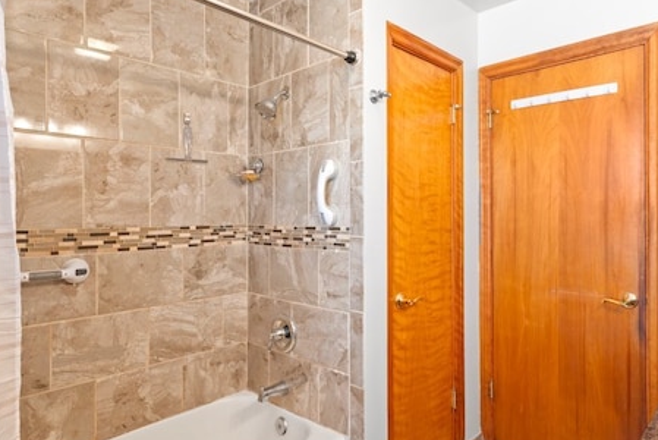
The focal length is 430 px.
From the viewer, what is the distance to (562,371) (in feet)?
6.94

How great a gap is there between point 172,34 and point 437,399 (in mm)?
2186

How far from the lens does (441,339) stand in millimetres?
2185

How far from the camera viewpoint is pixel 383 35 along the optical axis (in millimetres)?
1823

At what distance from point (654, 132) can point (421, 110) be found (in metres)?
1.03

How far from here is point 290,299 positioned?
6.74 feet

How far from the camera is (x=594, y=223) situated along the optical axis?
1.99 metres

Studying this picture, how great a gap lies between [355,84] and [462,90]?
0.82 meters

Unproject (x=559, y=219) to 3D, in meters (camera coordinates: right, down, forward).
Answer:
(1.18, -0.01, 2.10)

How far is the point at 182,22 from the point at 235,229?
103 centimetres

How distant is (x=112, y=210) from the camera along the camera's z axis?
1852mm

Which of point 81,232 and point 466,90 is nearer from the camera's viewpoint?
point 81,232

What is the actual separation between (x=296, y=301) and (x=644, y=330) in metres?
1.59

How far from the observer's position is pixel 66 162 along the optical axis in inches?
68.3

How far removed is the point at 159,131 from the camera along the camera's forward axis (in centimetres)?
198

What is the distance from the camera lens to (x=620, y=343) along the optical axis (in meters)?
1.92

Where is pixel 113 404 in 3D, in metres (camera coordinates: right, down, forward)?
(-0.89, 0.77, 1.87)

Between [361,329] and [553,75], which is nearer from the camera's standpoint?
[361,329]

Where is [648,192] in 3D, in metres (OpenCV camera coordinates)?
(1.43, -0.12, 1.81)

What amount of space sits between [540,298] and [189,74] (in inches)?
82.6
